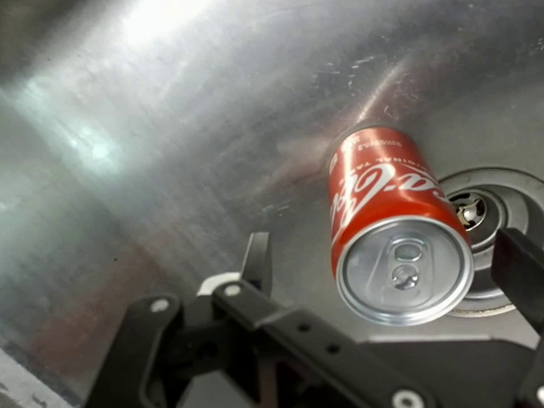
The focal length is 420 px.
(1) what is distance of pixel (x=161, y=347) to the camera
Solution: 9.6 cm.
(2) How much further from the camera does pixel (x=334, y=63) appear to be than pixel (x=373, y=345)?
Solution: 13.4 cm.
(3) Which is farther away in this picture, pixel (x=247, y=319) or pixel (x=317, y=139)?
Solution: Pixel (x=317, y=139).
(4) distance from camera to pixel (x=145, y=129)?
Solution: 25.1 cm.
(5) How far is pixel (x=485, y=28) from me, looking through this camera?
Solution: 21.0 cm.
